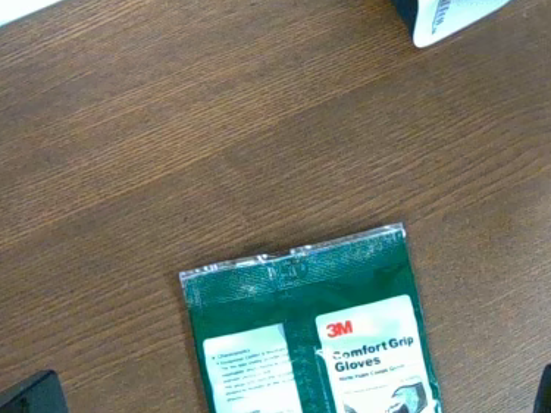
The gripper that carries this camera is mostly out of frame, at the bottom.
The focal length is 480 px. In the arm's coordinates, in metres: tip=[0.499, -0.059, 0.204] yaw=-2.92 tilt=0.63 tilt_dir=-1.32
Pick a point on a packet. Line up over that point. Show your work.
Packet: at (318, 366)
Spot straight below the gripper: (308, 337)
Error right in the image ≈ 0.006 m
Error up in the image ≈ -0.017 m
Image right, in the arm's axes = (cos(yaw), sin(yaw)) = (cos(-2.92), sin(-2.92)) = (-0.976, -0.220)
Image up, in the arm's axes = (-sin(yaw), cos(yaw)) = (0.220, -0.976)
Move = error right × image right + error up × image up = 0.006 × (-0.976, -0.220) + (-0.017) × (0.220, -0.976) = (-0.010, 0.015) m
Goal = tip + move = (0.499, -0.059) + (-0.010, 0.015) = (0.489, -0.044) m
Length of the move = √((-0.010)² + 0.015²) = 0.018 m
Already lined up (within 0.02 m)? 0.018 < 0.02, so yes
